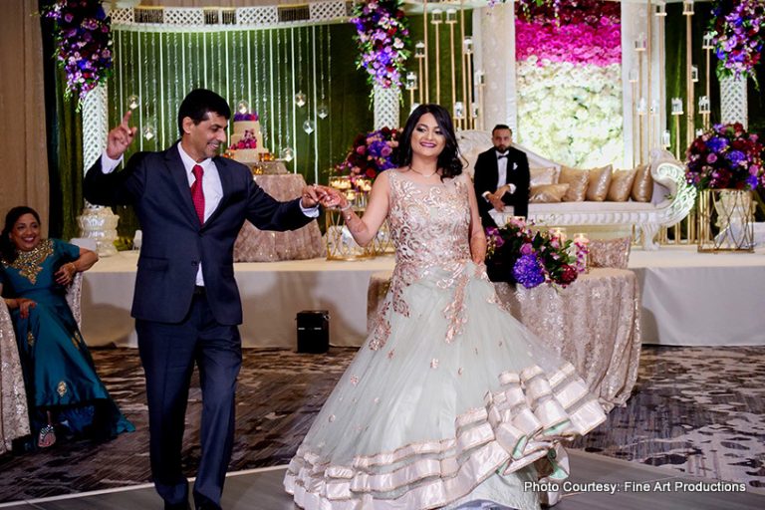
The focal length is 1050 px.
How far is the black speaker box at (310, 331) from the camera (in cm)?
839.1
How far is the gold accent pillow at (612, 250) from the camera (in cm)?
680.1
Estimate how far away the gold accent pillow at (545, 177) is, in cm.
1247.7
